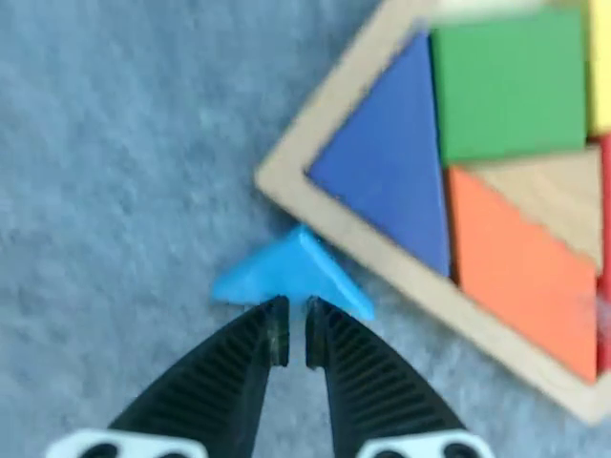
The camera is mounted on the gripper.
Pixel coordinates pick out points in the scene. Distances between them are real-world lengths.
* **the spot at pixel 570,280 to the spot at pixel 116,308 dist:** 12.6 centimetres
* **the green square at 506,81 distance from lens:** 10.3 centimetres
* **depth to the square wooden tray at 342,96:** 10.5 centimetres
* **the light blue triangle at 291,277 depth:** 11.6 centimetres
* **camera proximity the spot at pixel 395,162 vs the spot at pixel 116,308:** the spot at pixel 395,162
